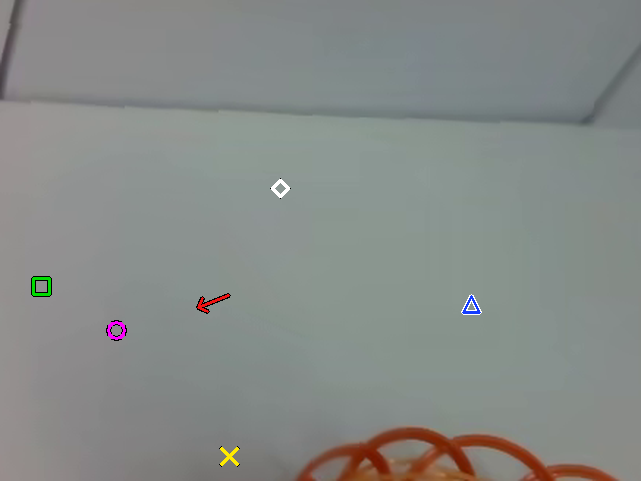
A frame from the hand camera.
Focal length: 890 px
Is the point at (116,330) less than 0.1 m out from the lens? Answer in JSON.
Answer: {"answer": false}
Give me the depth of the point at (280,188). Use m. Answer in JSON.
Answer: {"answer_m": 0.399}
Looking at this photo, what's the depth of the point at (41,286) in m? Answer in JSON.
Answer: {"answer_m": 0.299}
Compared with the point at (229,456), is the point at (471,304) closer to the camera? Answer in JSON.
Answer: {"answer": false}
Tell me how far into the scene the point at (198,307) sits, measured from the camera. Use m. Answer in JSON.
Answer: {"answer_m": 0.322}
